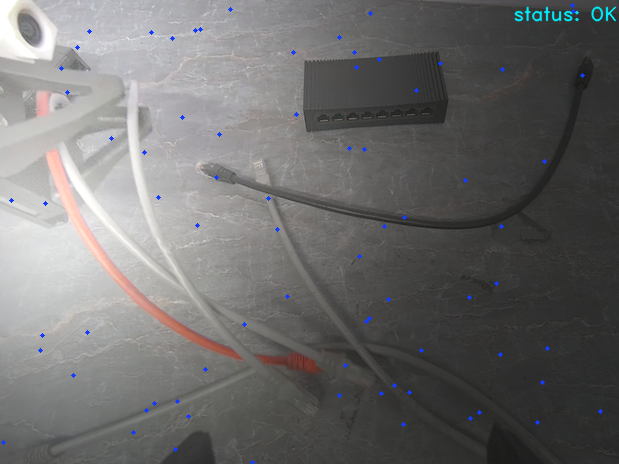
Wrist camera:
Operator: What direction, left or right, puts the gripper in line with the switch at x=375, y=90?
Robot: right
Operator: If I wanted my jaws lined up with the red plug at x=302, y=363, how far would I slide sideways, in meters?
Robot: 0.032 m to the left
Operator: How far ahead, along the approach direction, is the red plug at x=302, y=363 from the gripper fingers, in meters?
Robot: 0.132 m
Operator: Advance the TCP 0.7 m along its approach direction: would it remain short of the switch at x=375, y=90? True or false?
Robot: false
